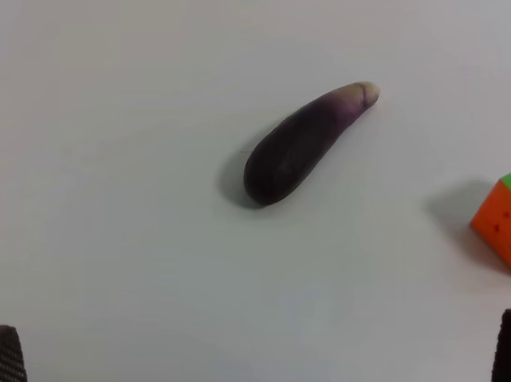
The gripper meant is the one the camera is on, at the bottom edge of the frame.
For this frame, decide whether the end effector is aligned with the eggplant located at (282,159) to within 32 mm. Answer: yes
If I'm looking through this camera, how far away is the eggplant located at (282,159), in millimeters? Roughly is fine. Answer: The z-distance from the camera to the eggplant located at (282,159) is 293 mm.
